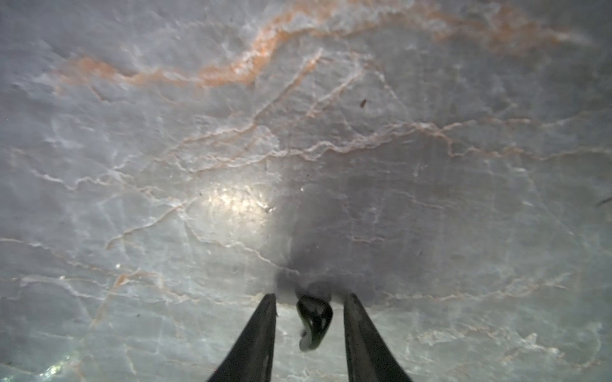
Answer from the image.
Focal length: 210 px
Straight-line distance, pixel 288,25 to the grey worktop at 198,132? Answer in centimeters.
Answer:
About 4.7cm.
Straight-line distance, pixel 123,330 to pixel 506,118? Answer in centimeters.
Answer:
About 19.6cm.
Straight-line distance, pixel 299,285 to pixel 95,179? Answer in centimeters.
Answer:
About 9.6cm.
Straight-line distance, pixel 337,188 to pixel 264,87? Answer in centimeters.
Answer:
About 4.3cm.
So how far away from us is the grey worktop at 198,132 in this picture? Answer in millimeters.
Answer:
Its depth is about 80mm.
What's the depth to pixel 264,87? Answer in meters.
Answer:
Maybe 0.073m.
